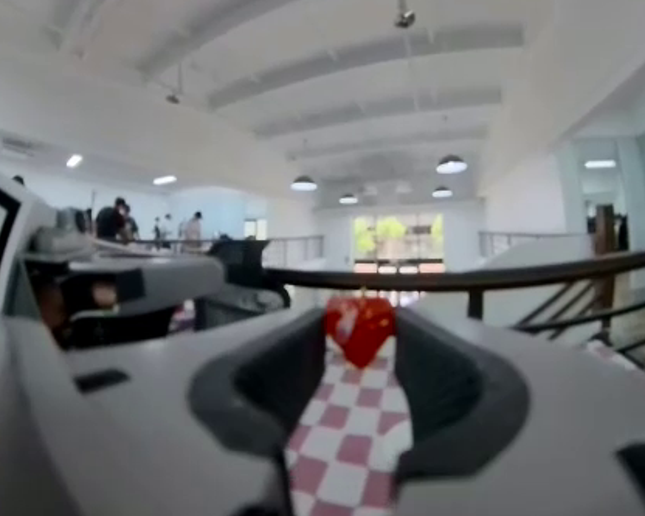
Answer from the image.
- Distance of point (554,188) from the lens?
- 87.3 inches
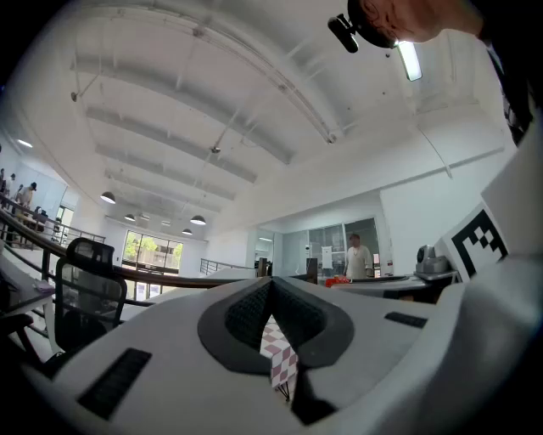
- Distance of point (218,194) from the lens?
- 177.8 inches
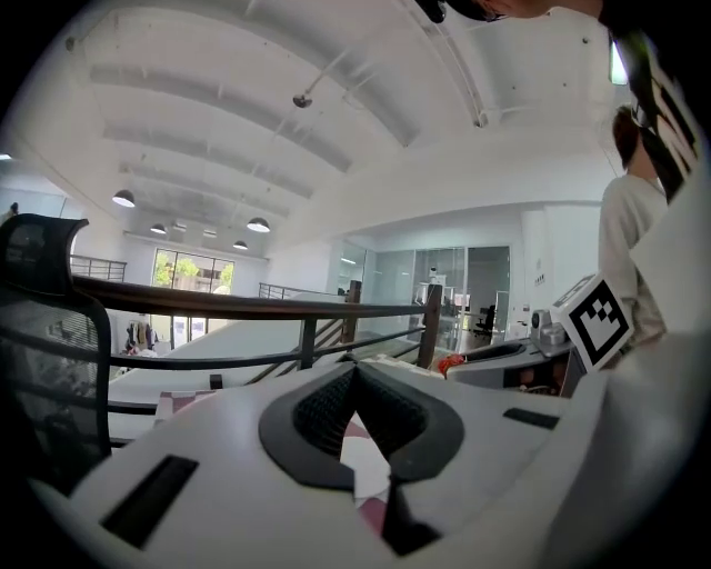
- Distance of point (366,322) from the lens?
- 180.1 inches
